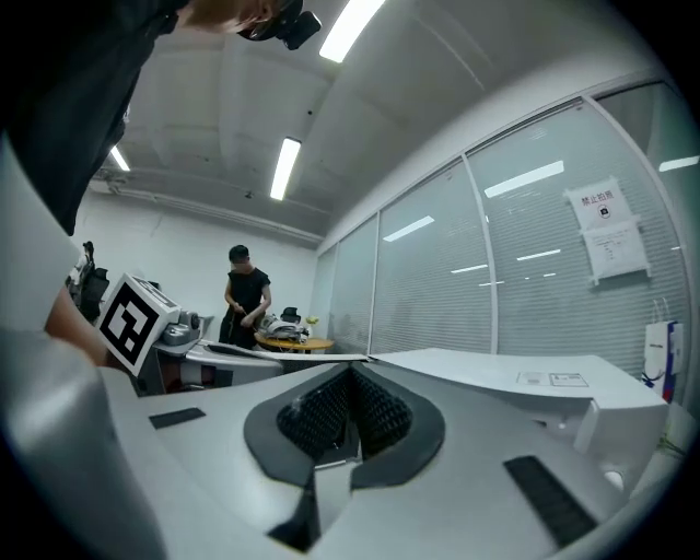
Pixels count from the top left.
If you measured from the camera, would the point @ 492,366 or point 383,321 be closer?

The point @ 492,366.

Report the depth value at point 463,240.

0.93 meters.

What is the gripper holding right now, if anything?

It doesn't appear to be holding anything.

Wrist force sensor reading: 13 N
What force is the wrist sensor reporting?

13 N

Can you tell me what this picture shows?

A wide-angle view over a gripper in a bright room with glass panels on the right, one person close by at the left and another in dark clothes standing in the background.

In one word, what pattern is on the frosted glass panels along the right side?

Stripes

